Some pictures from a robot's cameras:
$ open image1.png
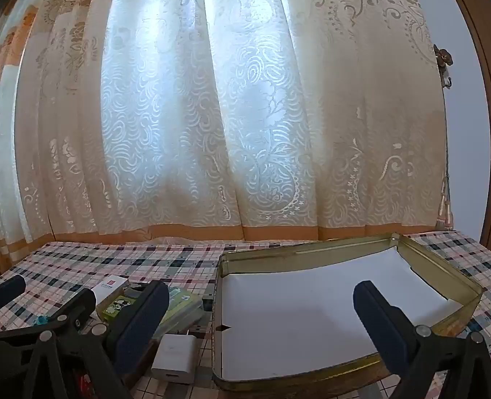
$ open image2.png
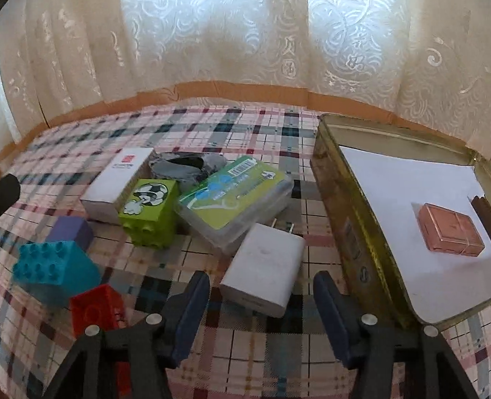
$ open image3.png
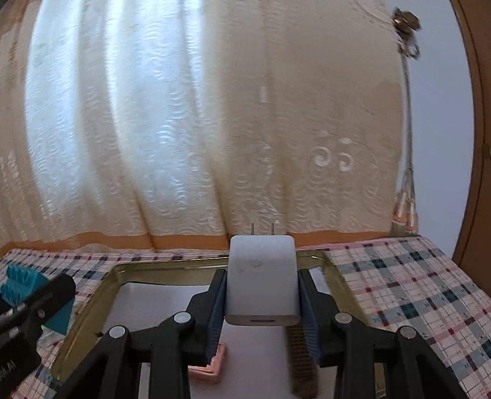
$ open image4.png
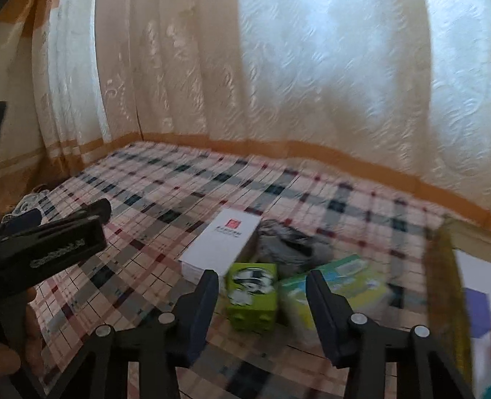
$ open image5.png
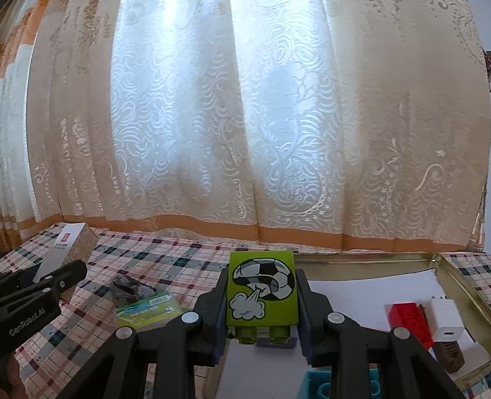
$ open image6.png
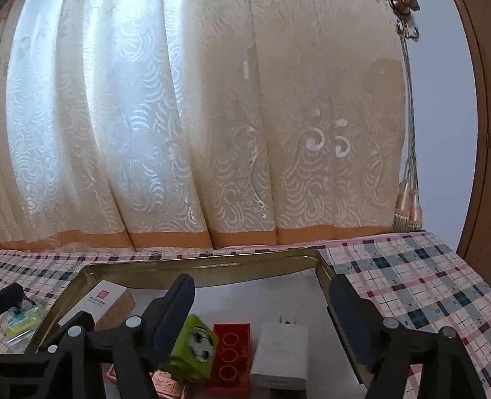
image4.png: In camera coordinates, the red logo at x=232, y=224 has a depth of 19.7 cm.
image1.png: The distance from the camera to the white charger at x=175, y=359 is 15.1 cm.
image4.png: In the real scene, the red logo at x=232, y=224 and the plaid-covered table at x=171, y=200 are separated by 12.4 cm, point to point.
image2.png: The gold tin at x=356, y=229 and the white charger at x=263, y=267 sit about 5.8 cm from each other.
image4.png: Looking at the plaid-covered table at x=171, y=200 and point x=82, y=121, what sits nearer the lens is the plaid-covered table at x=171, y=200.
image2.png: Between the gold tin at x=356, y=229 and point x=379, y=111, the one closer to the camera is the gold tin at x=356, y=229.
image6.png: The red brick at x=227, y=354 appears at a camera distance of 13.8 cm.
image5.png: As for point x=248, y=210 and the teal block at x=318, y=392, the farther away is point x=248, y=210.
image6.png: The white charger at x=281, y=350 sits 12.2 cm from the camera.
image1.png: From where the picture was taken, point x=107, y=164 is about 40.3 cm away.
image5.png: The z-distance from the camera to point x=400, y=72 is 23.7 cm.
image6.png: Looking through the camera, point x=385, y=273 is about 23.4 cm away.
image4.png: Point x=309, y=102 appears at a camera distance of 30.9 cm.
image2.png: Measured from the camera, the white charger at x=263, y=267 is 11.5 cm away.
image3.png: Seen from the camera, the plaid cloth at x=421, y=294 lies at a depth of 20.9 cm.
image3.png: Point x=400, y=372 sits 4.0 cm from the camera.
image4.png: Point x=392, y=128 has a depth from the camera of 23.7 cm.
